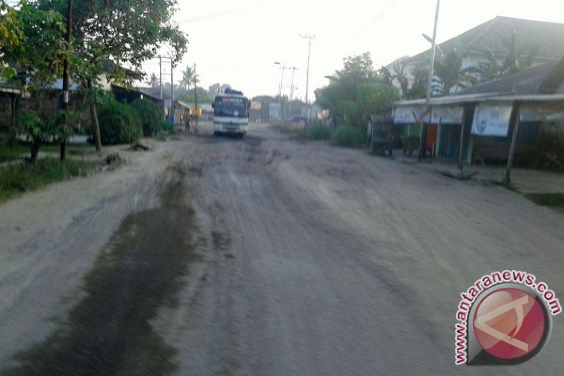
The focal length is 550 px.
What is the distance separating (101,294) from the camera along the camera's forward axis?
234 inches

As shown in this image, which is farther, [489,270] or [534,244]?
[534,244]

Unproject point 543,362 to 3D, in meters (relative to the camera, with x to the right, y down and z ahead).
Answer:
(2.13, 1.42, 4.48)

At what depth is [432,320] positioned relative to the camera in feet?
17.8

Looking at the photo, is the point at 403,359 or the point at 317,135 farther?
the point at 317,135

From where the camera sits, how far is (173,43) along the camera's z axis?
2348 cm

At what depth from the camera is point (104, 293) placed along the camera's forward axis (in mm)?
5996

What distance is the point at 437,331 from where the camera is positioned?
5.16 meters

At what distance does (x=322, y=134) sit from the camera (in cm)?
4509

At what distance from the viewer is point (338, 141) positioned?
122 feet

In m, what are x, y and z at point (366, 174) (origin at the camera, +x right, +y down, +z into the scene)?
(2.81, -0.45, 18.27)

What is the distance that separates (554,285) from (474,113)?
41.0 feet

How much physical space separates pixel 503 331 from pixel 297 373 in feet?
5.09

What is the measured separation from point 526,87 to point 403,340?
2094 cm

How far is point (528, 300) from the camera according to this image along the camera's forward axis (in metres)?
3.71

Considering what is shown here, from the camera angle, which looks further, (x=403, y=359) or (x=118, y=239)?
(x=118, y=239)

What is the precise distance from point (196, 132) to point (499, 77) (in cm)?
2694

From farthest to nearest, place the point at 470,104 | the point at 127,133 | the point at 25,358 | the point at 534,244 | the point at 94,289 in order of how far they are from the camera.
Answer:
the point at 127,133 → the point at 470,104 → the point at 534,244 → the point at 94,289 → the point at 25,358

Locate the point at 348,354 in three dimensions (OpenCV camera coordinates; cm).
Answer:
(56, 139, 459)

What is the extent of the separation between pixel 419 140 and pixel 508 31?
19391 mm

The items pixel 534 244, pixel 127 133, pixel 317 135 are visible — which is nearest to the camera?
pixel 534 244

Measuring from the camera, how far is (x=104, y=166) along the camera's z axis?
1783 centimetres

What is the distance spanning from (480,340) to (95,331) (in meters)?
3.28
